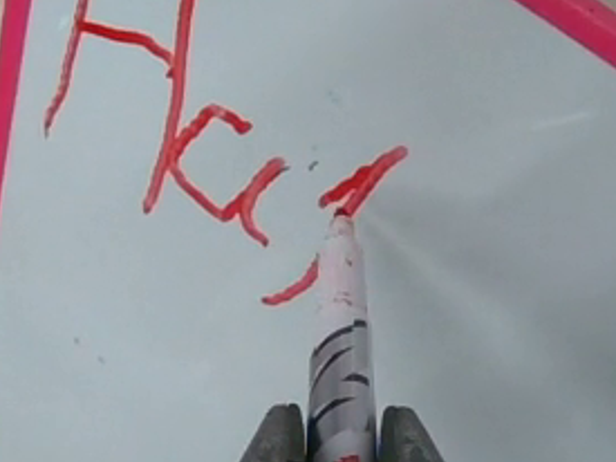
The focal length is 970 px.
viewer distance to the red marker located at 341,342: 5.9 inches
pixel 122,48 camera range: 8.3 inches
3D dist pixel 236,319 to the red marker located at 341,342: 3.4 inches
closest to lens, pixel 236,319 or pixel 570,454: pixel 570,454
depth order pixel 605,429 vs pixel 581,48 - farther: pixel 605,429
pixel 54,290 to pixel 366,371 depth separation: 4.7 inches
